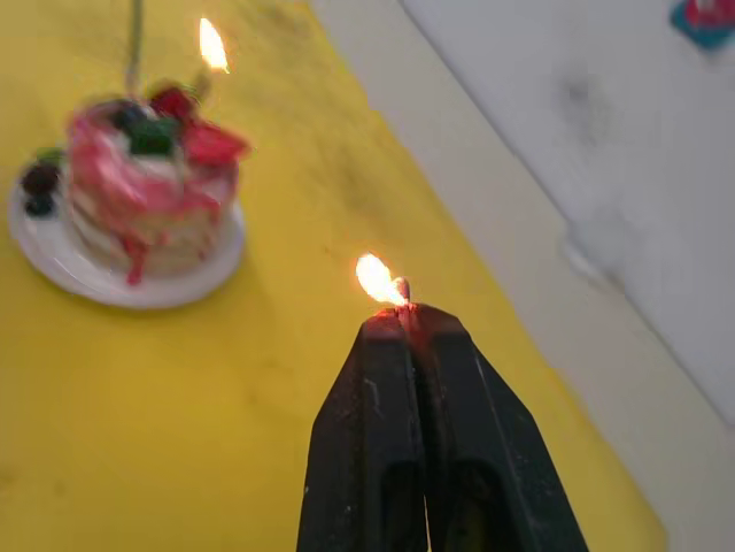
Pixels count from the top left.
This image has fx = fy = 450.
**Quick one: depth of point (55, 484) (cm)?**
18.6 cm

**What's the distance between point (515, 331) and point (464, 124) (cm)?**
35.2 cm

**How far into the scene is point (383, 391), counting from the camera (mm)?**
68 mm

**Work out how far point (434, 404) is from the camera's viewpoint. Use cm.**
6.8 cm

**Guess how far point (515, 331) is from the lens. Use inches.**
16.4 in

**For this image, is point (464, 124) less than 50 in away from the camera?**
Yes

